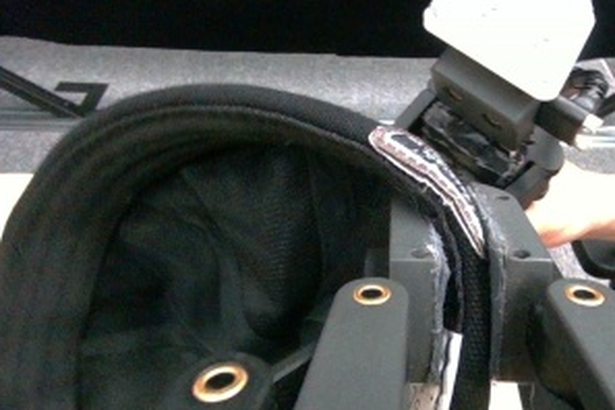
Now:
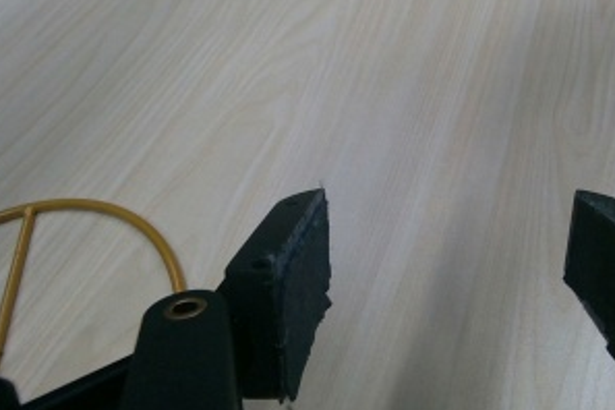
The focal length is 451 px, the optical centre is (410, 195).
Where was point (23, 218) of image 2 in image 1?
out of view
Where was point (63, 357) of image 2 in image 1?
out of view
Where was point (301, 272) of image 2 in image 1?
on the gripper
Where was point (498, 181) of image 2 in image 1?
out of view
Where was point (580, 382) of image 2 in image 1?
out of view
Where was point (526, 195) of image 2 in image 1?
out of view
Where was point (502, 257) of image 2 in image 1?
out of view
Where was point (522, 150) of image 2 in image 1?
out of view
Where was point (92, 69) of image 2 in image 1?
out of view
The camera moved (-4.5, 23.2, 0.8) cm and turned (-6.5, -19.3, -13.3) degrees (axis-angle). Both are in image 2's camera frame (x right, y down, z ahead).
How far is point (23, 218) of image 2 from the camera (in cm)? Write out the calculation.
Match in image 1: out of view, so can't triangulate
Depth ≈ 21.9 cm
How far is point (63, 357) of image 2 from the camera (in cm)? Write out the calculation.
Match in image 1: out of view, so can't triangulate
Depth ≈ 18.4 cm
